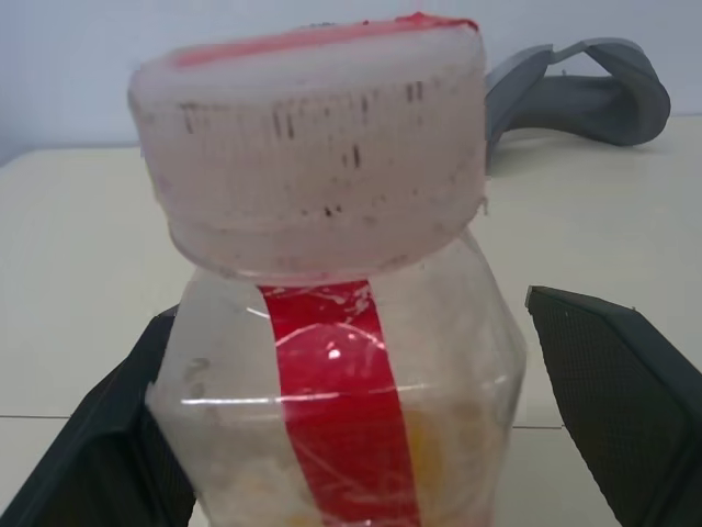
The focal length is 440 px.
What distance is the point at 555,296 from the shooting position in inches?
3.47

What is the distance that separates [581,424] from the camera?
0.259 ft

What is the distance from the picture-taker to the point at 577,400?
0.080m

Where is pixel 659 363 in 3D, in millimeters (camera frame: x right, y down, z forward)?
(45, 14, 63)

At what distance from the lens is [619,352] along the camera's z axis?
0.225 ft

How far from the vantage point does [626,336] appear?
0.068 m

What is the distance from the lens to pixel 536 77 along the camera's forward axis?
37.6cm

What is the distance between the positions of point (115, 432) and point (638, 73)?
0.446 metres

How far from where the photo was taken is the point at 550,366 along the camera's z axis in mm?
91

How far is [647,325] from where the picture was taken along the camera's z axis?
7.1 centimetres

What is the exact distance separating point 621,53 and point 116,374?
43.8 cm

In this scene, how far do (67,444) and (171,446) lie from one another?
0.046ft

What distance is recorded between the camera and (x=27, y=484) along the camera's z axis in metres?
0.054

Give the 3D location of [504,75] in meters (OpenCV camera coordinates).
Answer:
(0.126, -0.161, 0.360)

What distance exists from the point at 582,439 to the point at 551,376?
15 millimetres

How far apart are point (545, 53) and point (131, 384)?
1.382 feet

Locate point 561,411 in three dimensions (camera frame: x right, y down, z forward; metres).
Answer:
(0.042, 0.029, 0.086)
